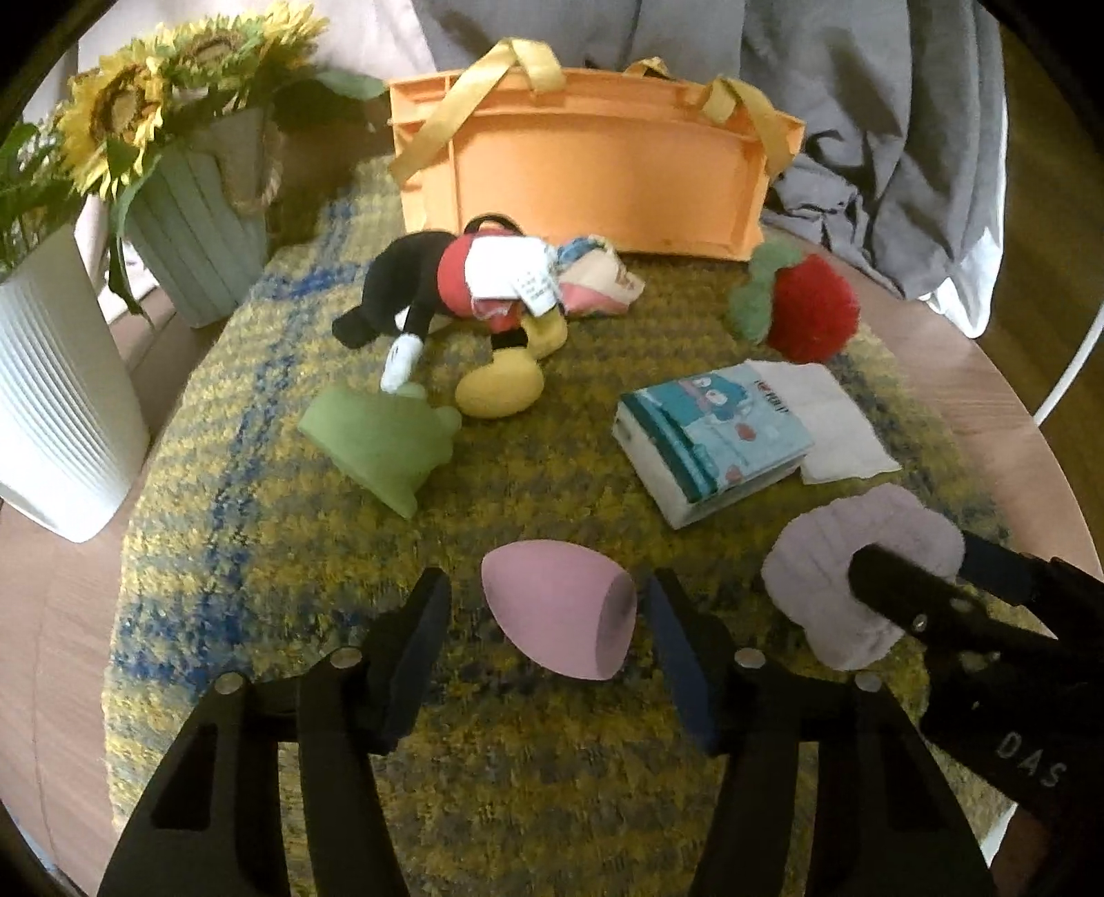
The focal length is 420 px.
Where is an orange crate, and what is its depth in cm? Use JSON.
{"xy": [593, 180], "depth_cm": 23.7}
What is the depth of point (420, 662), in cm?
8.1
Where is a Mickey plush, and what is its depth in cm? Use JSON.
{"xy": [455, 290], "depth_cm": 15.9}
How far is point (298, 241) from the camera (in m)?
0.311
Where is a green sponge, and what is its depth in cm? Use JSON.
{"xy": [379, 441], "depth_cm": 12.6}
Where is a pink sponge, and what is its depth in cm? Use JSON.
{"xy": [559, 617], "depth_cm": 10.9}
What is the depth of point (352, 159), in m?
0.329
